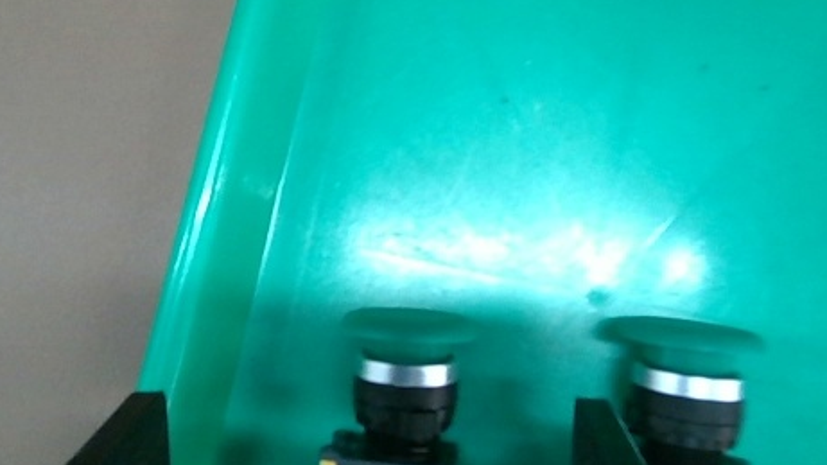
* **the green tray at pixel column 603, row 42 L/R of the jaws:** right
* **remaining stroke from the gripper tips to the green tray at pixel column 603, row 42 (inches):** 3.0
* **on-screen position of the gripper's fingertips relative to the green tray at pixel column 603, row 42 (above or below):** below
